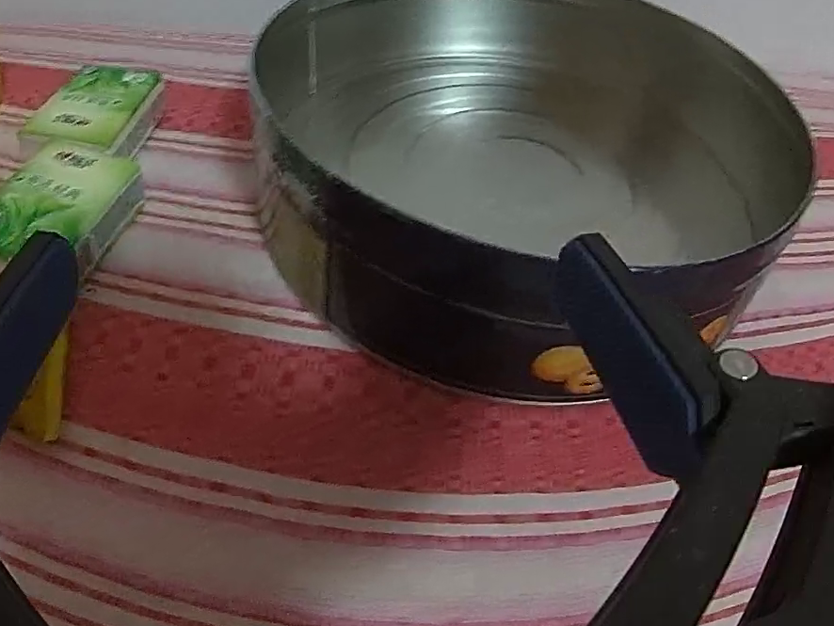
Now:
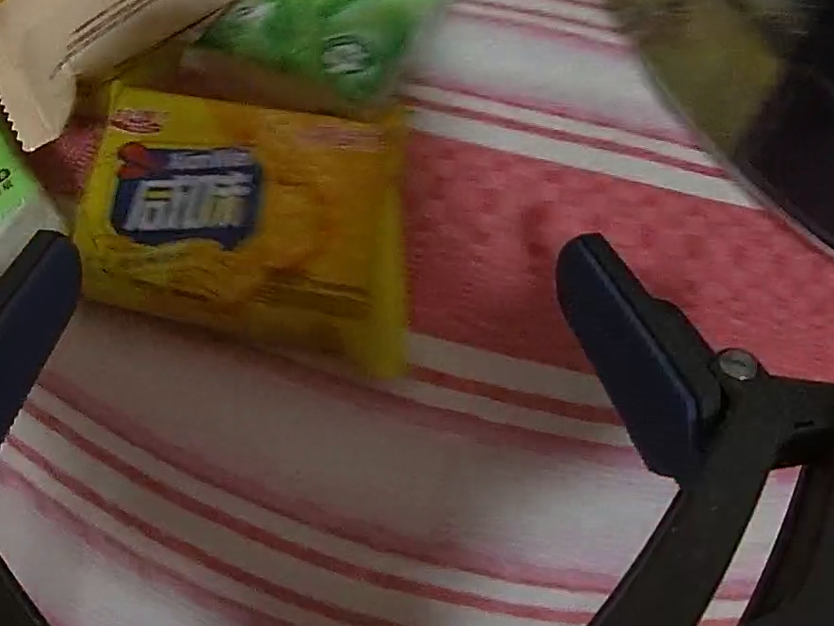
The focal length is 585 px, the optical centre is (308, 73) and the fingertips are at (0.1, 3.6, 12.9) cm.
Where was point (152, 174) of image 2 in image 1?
out of view
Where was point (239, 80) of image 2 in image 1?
out of view
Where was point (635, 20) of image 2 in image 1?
[266, 222]
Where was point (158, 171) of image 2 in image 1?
out of view
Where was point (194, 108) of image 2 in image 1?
out of view
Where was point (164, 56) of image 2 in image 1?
out of view
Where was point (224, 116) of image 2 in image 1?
out of view
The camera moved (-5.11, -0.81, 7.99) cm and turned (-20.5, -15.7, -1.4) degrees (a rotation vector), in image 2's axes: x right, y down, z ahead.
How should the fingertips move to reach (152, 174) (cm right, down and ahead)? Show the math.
Same point in image 1: out of view, so can't triangulate
Estimated depth: about 13.7 cm
Right of the camera: about -3.8 cm
Down from the camera: about 2.5 cm
Offset = (right, down, depth) - fingertips = (-3.8, 2.5, 13.7) - (0.1, 3.6, 12.9) = (-3.9, -1.1, 0.8) cm
Is that point where the fingertips would close? maybe
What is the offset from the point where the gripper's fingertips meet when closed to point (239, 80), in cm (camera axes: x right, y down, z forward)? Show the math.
Same point in image 1: out of view, so can't triangulate
Estimated depth: about 15.8 cm
Right of the camera = (x - centre x) * depth / focal length = (239 - 308) * 15.8 / 585 = -1.9 cm
Down from the camera = (y - centre y) * depth / focal length = (80 - 73) * 15.8 / 585 = 0.2 cm
Offset = (right, down, depth) - fingertips = (-1.9, 0.2, 15.8) - (0.1, 3.6, 12.9) = (-2.0, -3.4, 2.9) cm
Is that point where the fingertips would close? no
